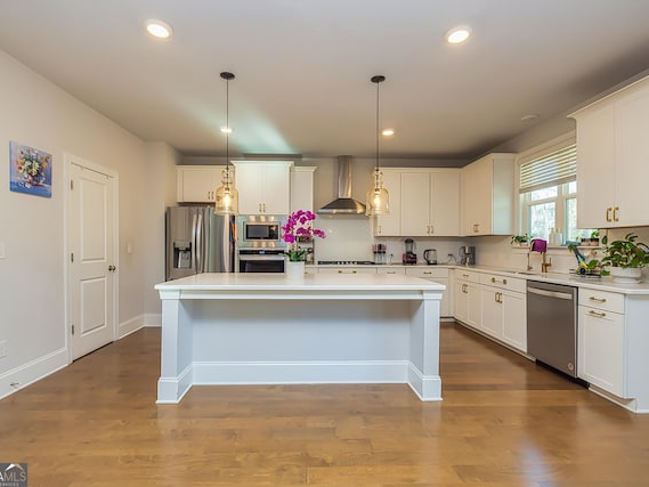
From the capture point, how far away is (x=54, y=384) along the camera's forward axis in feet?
9.18

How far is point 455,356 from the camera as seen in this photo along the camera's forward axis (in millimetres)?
3665

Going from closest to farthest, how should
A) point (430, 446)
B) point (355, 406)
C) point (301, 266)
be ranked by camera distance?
1. point (430, 446)
2. point (355, 406)
3. point (301, 266)

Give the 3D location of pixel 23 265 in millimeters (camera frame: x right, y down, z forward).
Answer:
(-2467, 176, 2748)

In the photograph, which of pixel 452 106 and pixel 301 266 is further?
pixel 452 106

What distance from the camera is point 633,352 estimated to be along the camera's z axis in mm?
2432

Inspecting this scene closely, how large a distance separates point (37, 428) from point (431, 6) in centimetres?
359

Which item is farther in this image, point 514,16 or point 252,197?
point 252,197

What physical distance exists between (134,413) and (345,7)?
2994 millimetres

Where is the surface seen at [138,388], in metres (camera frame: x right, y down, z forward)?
(-1.52, 1.18, 2.75)

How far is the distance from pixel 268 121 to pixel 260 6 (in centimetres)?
193

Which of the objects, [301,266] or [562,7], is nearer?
[562,7]

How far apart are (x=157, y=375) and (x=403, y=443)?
2.19 metres

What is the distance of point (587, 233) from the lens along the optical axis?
3.56m

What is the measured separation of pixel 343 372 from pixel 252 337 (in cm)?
83

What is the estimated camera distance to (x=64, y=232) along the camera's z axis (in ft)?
10.6

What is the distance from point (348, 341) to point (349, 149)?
3.22 meters

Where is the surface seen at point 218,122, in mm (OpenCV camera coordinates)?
(-1252, -1424, 3980)

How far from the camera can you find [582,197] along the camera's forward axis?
10.3 feet

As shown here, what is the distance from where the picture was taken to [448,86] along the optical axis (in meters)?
3.09

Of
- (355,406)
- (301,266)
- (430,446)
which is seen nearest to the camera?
(430,446)

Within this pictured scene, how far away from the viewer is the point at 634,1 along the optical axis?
79.8 inches

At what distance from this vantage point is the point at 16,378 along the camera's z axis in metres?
2.66
